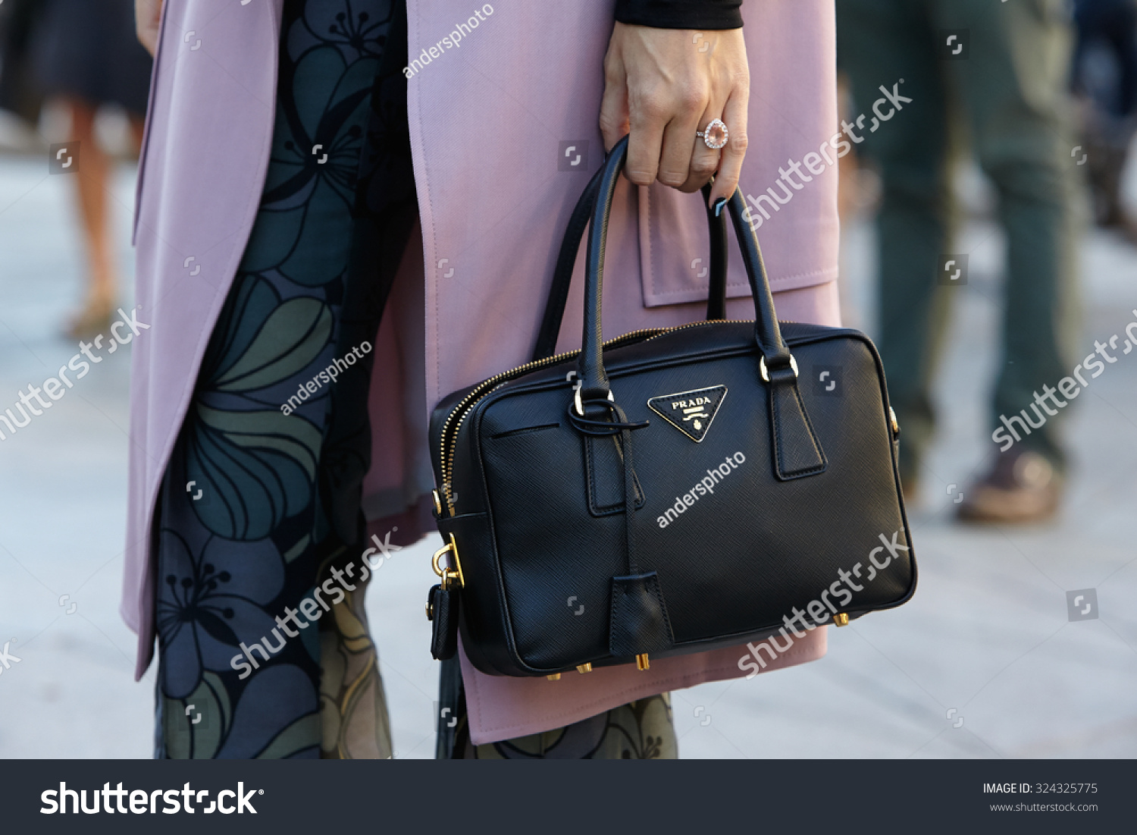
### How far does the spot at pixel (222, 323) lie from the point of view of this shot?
Its depth is about 110.4 centimeters.

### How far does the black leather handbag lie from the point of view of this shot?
Its depth is about 103.0 centimeters.

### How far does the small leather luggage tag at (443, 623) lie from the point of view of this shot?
Its depth is about 104.0 centimeters.

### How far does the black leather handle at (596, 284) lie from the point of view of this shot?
Its depth is about 103.0 centimeters.

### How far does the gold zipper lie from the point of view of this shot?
Its depth is about 105.0 centimeters.

